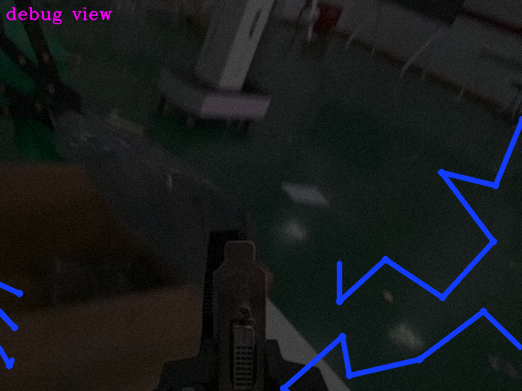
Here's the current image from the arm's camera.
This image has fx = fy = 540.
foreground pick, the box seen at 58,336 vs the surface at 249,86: The box seen at 58,336
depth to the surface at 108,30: 4.8 metres
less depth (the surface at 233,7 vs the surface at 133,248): The surface at 133,248
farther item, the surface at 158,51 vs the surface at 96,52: The surface at 158,51
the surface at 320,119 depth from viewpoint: 4.5 metres
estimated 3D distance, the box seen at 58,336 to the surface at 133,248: 0.3 metres
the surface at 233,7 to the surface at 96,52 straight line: 1.5 metres
